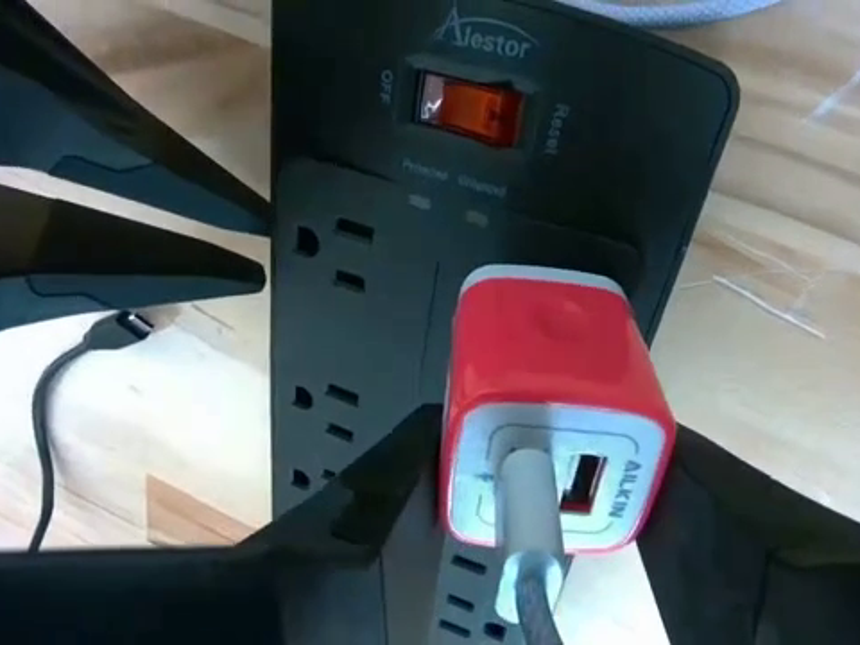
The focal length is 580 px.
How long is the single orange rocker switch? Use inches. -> 0.8
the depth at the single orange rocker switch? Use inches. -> 4.2
